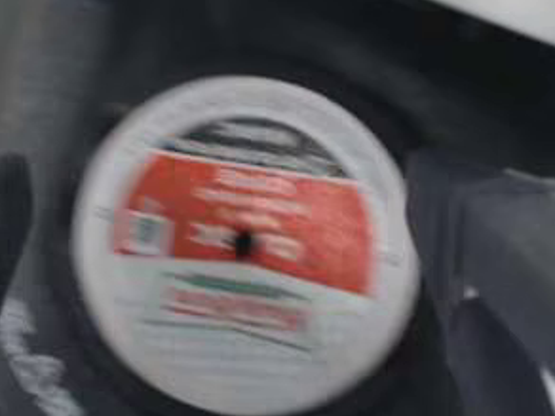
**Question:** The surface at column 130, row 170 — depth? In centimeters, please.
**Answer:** 18.8 centimeters

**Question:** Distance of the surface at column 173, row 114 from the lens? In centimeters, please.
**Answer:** 18.7 centimeters

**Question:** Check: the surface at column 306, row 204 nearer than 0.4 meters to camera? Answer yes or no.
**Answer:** yes

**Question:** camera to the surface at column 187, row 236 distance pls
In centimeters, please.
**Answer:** 18.7 centimeters

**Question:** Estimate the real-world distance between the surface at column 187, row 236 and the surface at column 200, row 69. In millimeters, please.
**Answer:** 27 millimeters

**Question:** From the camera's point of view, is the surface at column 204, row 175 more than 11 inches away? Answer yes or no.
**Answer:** no

